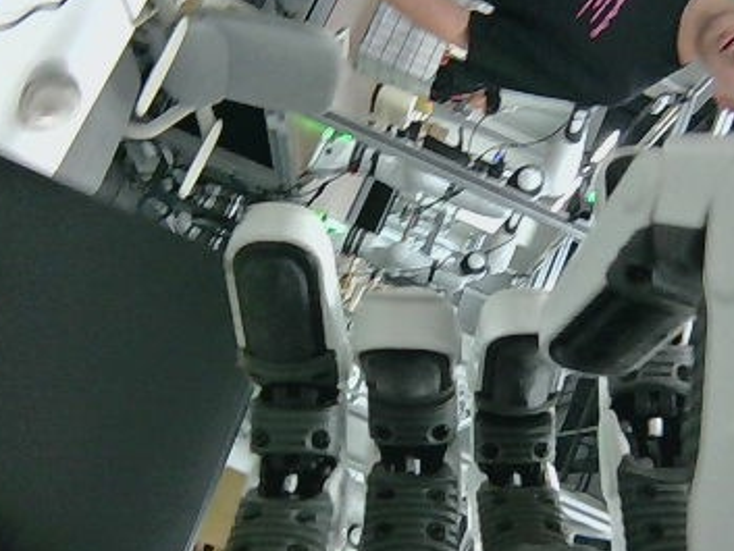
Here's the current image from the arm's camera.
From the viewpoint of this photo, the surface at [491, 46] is 1.834 m away.
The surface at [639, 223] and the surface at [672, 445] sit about 0.063 m from each other.
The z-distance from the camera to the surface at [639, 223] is 0.138 m.
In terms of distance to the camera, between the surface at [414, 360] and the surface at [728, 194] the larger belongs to the surface at [414, 360].
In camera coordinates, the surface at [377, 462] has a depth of 0.201 m.
